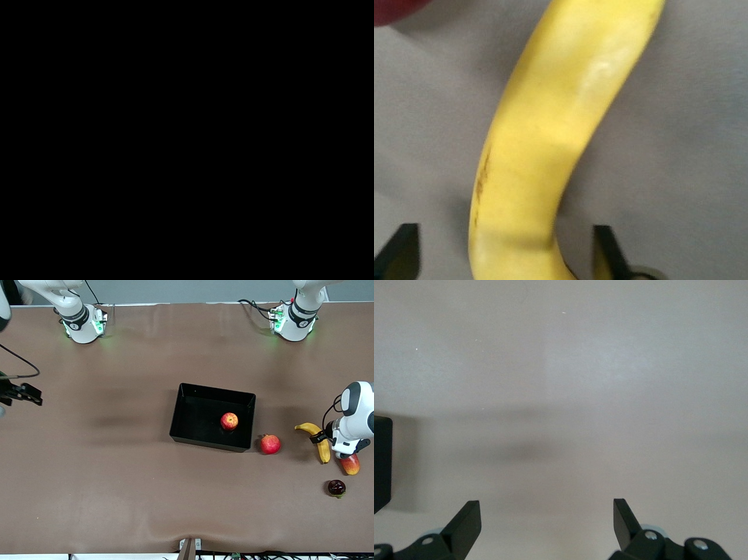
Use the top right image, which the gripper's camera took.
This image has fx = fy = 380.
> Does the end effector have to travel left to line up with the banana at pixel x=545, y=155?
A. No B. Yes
A.
